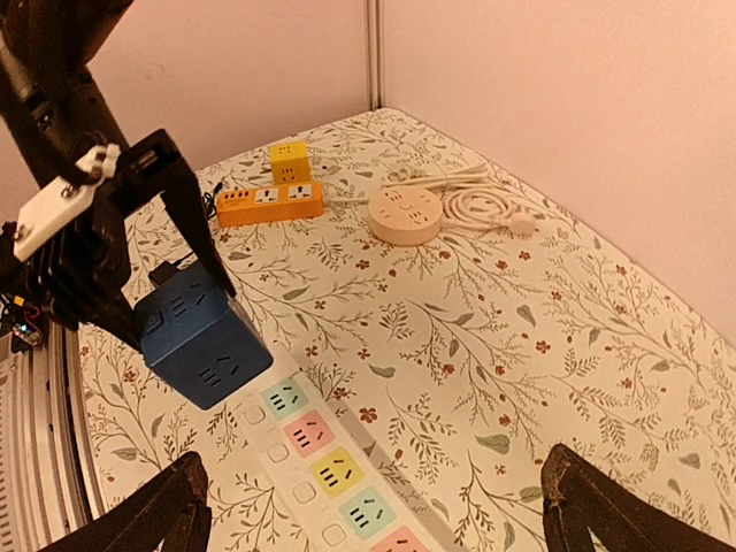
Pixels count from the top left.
checking depth order, the spot at (360, 382) or the spot at (622, 185) nearer the camera?
Answer:
spot at (360, 382)
How far back from the lens is the spot at (301, 154)? Answer in cm. Digits only.
Answer:
57.4
Which is at a greater distance from the camera, the spot at (388, 411) or the spot at (184, 329)?
Answer:
spot at (388, 411)
